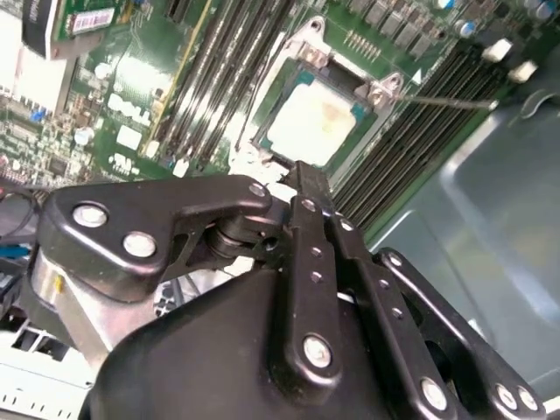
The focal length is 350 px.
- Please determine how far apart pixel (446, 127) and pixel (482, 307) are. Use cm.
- Approx. 11.1 centimeters.
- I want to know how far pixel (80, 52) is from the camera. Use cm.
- Approx. 15.7 centimeters.
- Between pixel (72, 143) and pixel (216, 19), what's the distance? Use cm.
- Approx. 12.5 centimeters.
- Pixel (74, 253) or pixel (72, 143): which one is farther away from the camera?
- Pixel (72, 143).
